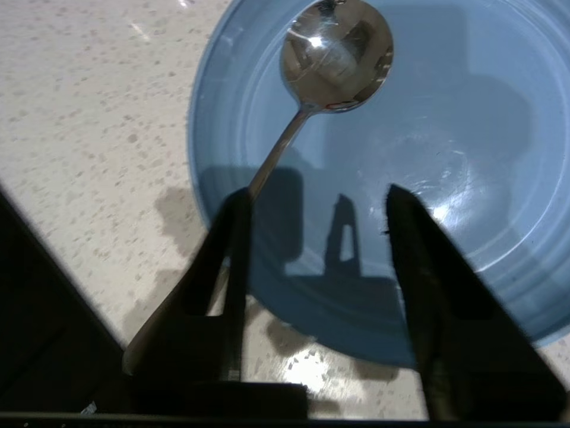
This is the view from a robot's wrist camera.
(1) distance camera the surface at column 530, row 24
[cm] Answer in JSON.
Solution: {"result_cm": 16.9}
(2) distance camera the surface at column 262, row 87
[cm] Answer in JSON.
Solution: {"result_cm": 18.5}
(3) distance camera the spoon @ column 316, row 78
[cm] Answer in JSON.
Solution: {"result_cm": 17.8}
